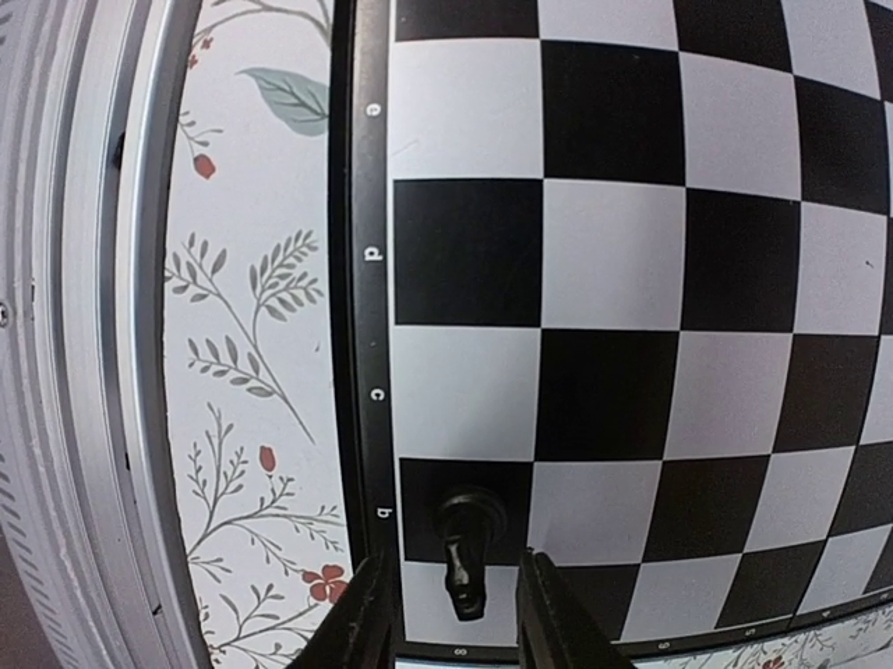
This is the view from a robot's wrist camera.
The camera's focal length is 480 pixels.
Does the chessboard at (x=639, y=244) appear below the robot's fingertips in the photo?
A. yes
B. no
B
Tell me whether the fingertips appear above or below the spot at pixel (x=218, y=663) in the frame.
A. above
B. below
A
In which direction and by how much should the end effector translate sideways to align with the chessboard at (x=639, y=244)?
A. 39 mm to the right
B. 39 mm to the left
A
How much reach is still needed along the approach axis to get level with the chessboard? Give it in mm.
31 mm.
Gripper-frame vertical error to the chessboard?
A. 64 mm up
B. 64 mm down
A
